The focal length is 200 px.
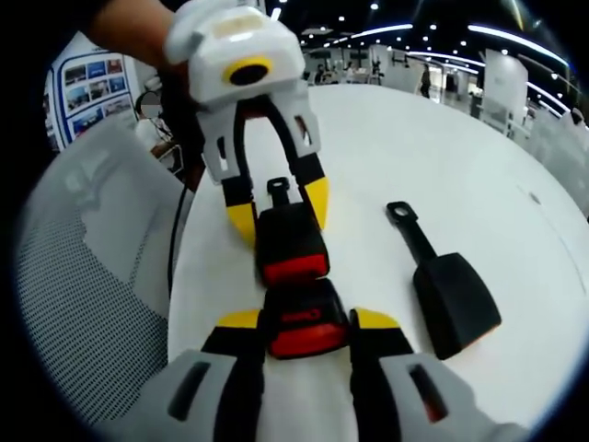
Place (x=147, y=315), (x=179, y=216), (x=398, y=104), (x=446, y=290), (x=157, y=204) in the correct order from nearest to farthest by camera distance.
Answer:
1. (x=446, y=290)
2. (x=147, y=315)
3. (x=157, y=204)
4. (x=179, y=216)
5. (x=398, y=104)

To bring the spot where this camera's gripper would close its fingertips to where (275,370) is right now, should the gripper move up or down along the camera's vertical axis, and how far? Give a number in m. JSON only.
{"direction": "down", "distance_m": 0.033}

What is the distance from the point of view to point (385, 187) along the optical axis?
22.1 cm

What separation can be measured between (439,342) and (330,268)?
0.10 metres

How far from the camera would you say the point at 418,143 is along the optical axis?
318mm

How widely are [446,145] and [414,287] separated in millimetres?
378

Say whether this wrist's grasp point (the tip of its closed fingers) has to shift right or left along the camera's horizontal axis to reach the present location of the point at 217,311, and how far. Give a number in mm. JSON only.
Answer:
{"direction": "left", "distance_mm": 71}

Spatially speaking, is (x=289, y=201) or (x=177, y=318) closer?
(x=177, y=318)

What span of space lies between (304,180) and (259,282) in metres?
0.09

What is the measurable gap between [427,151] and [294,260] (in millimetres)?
334

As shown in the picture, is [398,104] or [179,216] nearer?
[179,216]

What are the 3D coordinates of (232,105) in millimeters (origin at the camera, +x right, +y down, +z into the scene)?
(-52, -91, 119)

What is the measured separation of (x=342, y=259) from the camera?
0.16 meters

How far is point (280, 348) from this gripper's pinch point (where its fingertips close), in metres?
0.04

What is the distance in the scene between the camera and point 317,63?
4.13 meters

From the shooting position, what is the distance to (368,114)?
477 mm

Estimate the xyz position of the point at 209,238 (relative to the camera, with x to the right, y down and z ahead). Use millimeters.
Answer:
(-100, 13, 195)

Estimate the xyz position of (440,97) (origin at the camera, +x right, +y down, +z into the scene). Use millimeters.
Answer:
(3898, -3618, 3473)

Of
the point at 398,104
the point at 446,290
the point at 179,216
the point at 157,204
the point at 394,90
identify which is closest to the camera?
the point at 446,290

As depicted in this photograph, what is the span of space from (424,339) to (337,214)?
0.14 m

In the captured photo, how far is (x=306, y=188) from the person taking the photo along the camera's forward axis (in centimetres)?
15.8

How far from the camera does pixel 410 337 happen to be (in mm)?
104

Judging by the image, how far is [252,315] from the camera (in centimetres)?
9.6

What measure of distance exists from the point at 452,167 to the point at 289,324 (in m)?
0.34

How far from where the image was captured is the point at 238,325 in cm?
8.5

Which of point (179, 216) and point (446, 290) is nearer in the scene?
point (446, 290)

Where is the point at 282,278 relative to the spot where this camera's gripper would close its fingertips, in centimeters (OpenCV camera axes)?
(-1.7, -2.6, 0.4)
